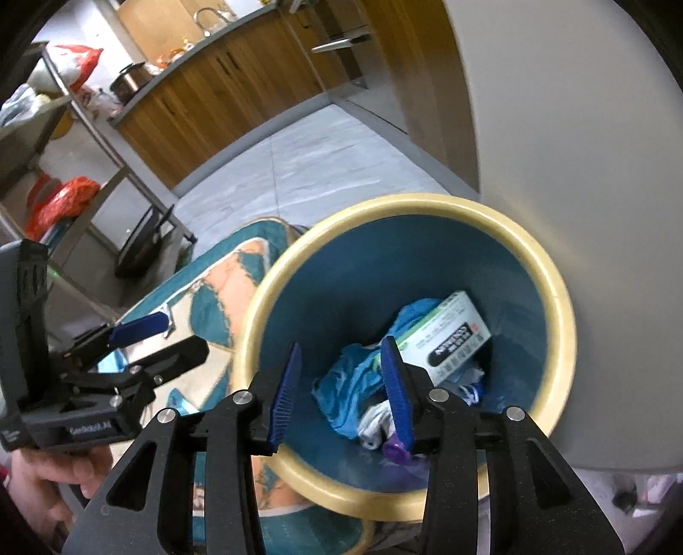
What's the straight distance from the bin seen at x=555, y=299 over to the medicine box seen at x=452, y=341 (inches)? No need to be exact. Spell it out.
six inches
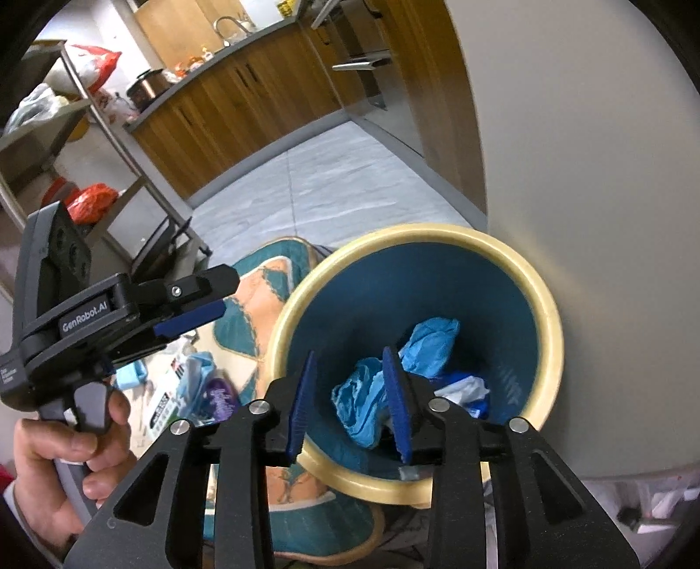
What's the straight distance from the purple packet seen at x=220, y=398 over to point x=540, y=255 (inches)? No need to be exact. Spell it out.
thirteen inches
